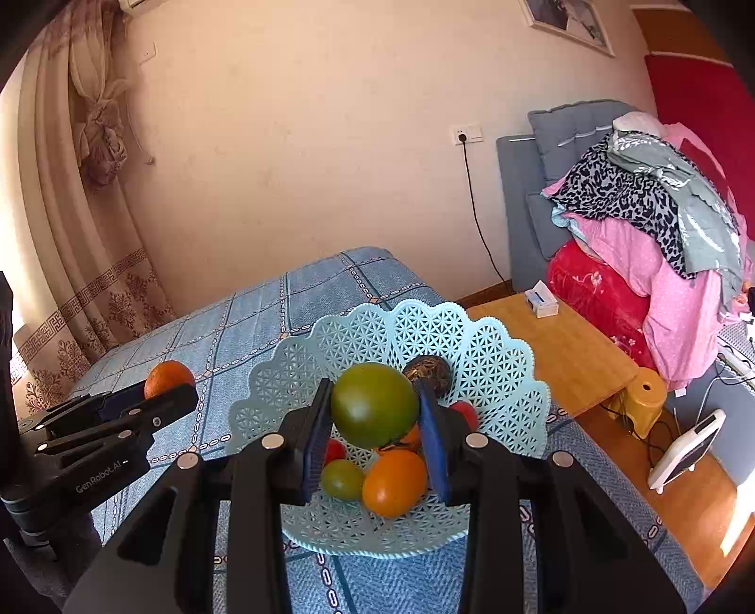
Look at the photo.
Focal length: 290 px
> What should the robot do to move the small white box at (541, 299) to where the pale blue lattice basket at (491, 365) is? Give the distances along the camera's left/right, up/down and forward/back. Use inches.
left by 20.8; down by 3.5; back by 29.2
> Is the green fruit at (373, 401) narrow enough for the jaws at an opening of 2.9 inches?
yes
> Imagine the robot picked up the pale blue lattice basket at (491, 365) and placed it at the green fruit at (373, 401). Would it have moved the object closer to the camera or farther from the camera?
closer
